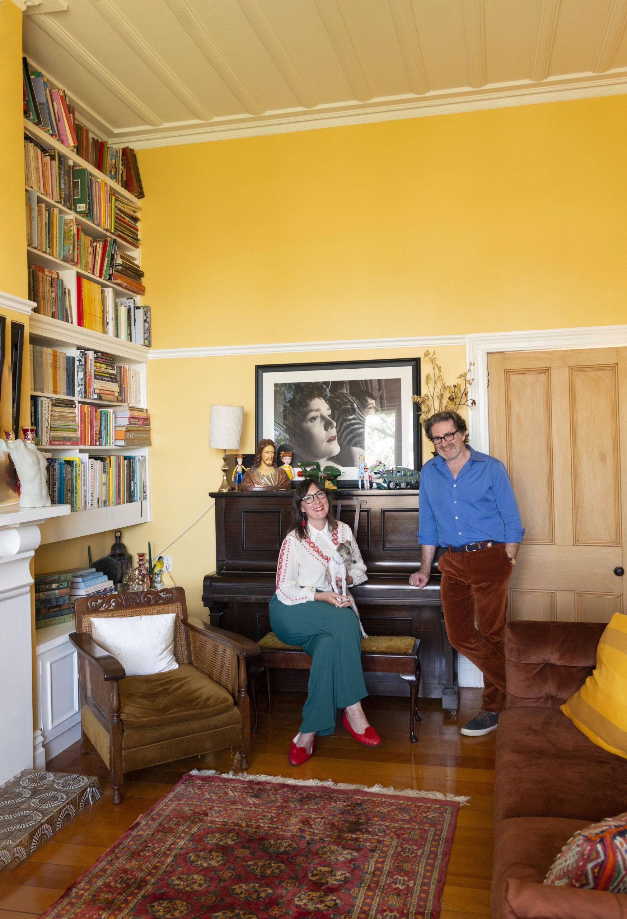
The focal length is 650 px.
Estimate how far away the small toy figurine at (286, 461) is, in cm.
433.2
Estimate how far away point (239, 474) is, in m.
4.40
